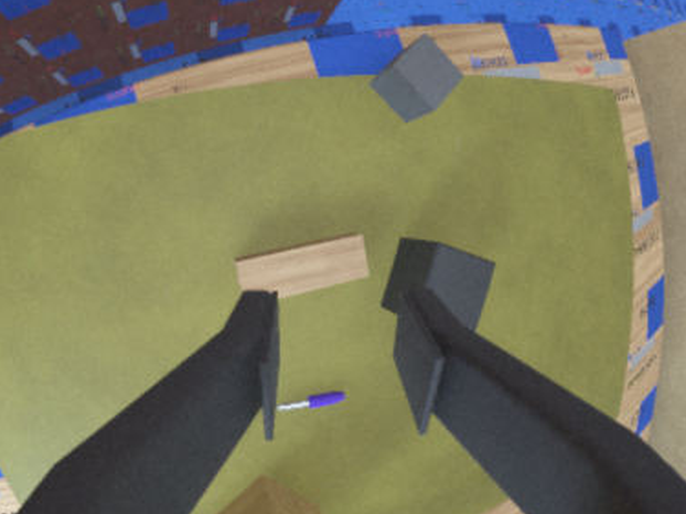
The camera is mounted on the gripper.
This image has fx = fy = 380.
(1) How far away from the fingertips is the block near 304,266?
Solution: 7.9 cm
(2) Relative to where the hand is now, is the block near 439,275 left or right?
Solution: right
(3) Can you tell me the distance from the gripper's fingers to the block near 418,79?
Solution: 13.6 cm
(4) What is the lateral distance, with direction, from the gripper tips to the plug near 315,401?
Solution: 0.4 cm to the left
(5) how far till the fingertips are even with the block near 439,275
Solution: 6.8 cm
